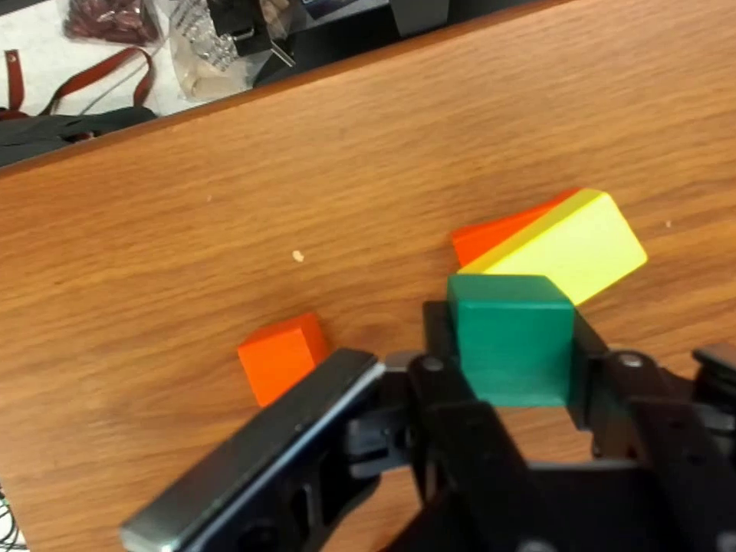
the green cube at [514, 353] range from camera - 14 centimeters.
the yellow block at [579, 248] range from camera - 19 centimeters.
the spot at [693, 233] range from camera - 24 centimeters.
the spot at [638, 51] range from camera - 23 centimeters.
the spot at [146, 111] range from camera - 105 centimeters.
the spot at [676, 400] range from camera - 10 centimeters.
